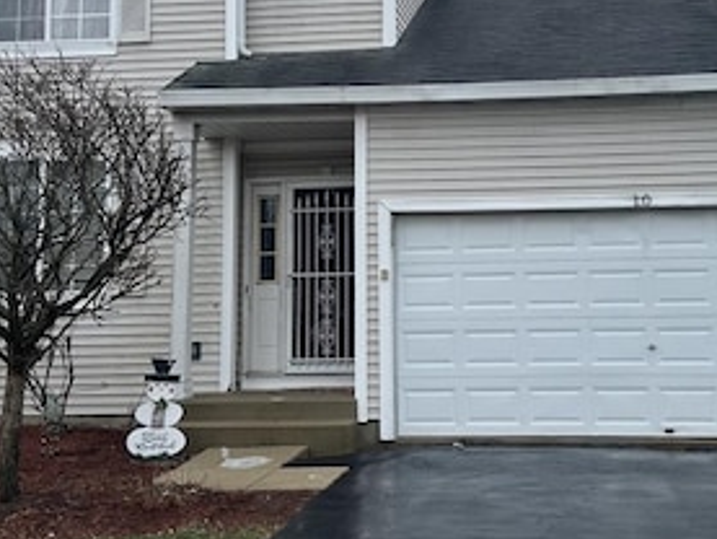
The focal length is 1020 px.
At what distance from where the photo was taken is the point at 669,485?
27.0ft

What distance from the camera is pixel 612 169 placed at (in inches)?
398

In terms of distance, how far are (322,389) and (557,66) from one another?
432cm

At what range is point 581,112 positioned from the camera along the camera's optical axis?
10.2 metres

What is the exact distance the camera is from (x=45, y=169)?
319 inches

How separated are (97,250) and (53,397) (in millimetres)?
3940

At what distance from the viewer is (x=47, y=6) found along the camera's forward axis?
40.0 feet

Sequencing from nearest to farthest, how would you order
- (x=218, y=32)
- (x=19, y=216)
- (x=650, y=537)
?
(x=650, y=537) < (x=19, y=216) < (x=218, y=32)

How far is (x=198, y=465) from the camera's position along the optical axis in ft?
31.9

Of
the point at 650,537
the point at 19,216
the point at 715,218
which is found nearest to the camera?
the point at 650,537

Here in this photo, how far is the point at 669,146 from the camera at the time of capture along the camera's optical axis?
32.8 feet

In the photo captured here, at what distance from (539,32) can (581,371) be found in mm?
4171

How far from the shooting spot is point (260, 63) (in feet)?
38.2

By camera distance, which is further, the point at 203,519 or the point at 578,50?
the point at 578,50

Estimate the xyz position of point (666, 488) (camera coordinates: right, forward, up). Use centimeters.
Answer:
(245, 813, -172)

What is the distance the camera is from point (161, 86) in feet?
38.8

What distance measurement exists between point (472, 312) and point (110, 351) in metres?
4.20

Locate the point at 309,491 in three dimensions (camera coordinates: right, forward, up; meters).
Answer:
(-0.37, 8.47, -1.74)

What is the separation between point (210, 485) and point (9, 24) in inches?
257

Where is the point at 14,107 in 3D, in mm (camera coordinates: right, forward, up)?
(-2845, 8657, 1368)

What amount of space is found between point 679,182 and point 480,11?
4205 mm

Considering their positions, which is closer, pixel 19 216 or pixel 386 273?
pixel 19 216

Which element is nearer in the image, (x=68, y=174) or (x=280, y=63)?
(x=68, y=174)
